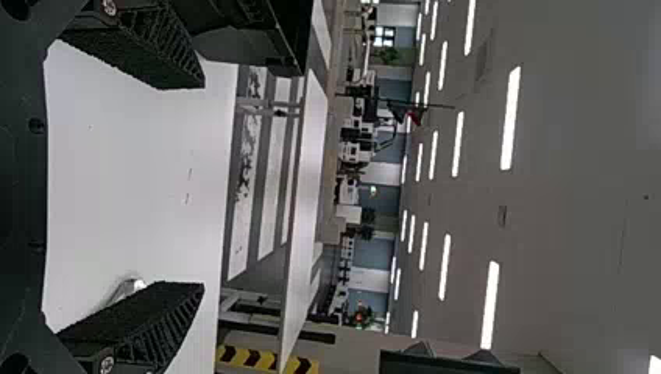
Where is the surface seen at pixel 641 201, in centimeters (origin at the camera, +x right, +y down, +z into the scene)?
(193.7, 10.2, 208.7)

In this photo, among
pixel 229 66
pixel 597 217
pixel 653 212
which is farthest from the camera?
pixel 597 217

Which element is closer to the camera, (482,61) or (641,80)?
(641,80)

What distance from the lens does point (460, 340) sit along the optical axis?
519.7cm

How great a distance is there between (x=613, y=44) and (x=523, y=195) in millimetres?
1673

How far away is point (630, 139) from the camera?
223.6 centimetres

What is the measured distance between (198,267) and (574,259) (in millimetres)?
3072

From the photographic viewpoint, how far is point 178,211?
0.47m

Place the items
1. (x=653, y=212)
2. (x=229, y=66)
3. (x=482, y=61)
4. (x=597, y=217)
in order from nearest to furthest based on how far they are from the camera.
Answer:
(x=229, y=66) → (x=653, y=212) → (x=597, y=217) → (x=482, y=61)

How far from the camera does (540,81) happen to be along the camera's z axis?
141.59 inches

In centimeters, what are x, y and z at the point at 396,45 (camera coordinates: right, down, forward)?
(224.0, -473.8, 1142.2)

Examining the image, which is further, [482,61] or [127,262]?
[482,61]

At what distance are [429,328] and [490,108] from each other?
4.83 metres

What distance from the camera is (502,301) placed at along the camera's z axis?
3.90 metres

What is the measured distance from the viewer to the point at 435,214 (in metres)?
8.10

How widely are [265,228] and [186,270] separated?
307.0 cm

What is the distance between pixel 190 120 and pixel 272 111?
131.4cm

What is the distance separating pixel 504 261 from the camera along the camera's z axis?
13.028 ft

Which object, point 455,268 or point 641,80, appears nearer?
point 641,80

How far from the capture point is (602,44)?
2655 mm

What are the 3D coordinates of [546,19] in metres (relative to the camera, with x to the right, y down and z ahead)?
(2.349, -1.812, 3.644)

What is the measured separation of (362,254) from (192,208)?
12544mm

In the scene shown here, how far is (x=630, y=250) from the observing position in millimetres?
2126
